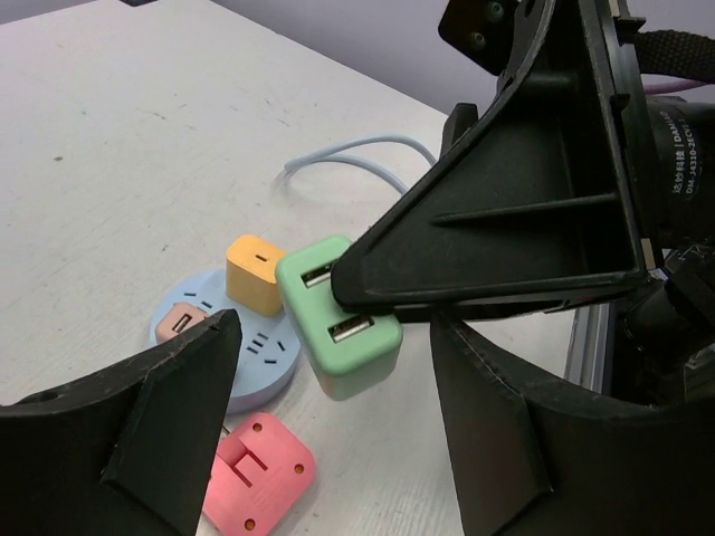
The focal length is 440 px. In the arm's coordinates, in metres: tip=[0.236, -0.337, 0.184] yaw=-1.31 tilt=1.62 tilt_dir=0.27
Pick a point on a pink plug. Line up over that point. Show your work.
Pink plug: pixel (256, 469)
Where the gripper would land: (333, 321)
Gap right in the picture ≈ -0.013 m
Gap up in the picture ≈ -0.002 m
Picture right, in the arm's axes = (cos(yaw), sin(yaw)) = (cos(-1.31), sin(-1.31)) = (0.258, -0.966)
Picture up, in the arm's axes = (-sin(yaw), cos(yaw)) = (0.966, 0.258)
Move = gap right × picture right + gap up × picture up = -0.013 × (0.258, -0.966) + (-0.002) × (0.966, 0.258) = (-0.005, 0.012) m
Target = tip + move = (0.236, -0.337) + (-0.005, 0.012) = (0.231, -0.325) m
Length of the move = √((-0.005)² + 0.012²) = 0.013 m
Lined up before moving (within 0.02 m)? 0.013 < 0.02, so yes
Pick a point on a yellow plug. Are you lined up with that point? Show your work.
Yellow plug: pixel (255, 274)
Where the gripper would land: (333, 321)
Gap right in the picture ≈ -0.032 m
Gap up in the picture ≈ 0.097 m
Picture right, in the arm's axes = (cos(yaw), sin(yaw)) = (cos(-1.31), sin(-1.31)) = (0.258, -0.966)
Picture up, in the arm's axes = (-sin(yaw), cos(yaw)) = (0.966, 0.258)
Move = gap right × picture right + gap up × picture up = -0.032 × (0.258, -0.966) + 0.097 × (0.966, 0.258) = (0.085, 0.056) m
Target = tip + move = (0.236, -0.337) + (0.085, 0.056) = (0.321, -0.281) m
Length of the move = √(0.085² + 0.056²) = 0.102 m
Lined up (within 0.02 m)? 0.102 ≥ 0.02, so no
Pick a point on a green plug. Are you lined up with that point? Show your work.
Green plug: pixel (339, 313)
Where the gripper would land: (333, 321)
Gap right in the picture ≈ -0.003 m
Gap up in the picture ≈ -0.015 m
Picture right, in the arm's axes = (cos(yaw), sin(yaw)) = (cos(-1.31), sin(-1.31)) = (0.258, -0.966)
Picture up, in the arm's axes = (-sin(yaw), cos(yaw)) = (0.966, 0.258)
Move = gap right × picture right + gap up × picture up = -0.003 × (0.258, -0.966) + (-0.015) × (0.966, 0.258) = (-0.015, -0.001) m
Target = tip + move = (0.236, -0.337) + (-0.015, -0.001) = (0.221, -0.338) m
Length of the move = √((-0.015)² + (-0.001)²) = 0.015 m
Lined up (within 0.02 m)? 0.015 < 0.02, so yes
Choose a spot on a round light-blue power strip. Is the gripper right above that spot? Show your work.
Round light-blue power strip: pixel (266, 365)
Where the gripper would land: (333, 321)
Gap right in the picture ≈ -0.017 m
Gap up in the picture ≈ 0.058 m (measured parallel to the ground, though from here the point appears below the landing spot)
Picture right, in the arm's axes = (cos(yaw), sin(yaw)) = (cos(-1.31), sin(-1.31)) = (0.258, -0.966)
Picture up, in the arm's axes = (-sin(yaw), cos(yaw)) = (0.966, 0.258)
Move = gap right × picture right + gap up × picture up = -0.017 × (0.258, -0.966) + 0.058 × (0.966, 0.258) = (0.052, 0.031) m
Target = tip + move = (0.236, -0.337) + (0.052, 0.031) = (0.288, -0.306) m
Length of the move = √(0.052² + 0.031²) = 0.061 m
Lined up (within 0.02 m)? 0.061 ≥ 0.02, so no
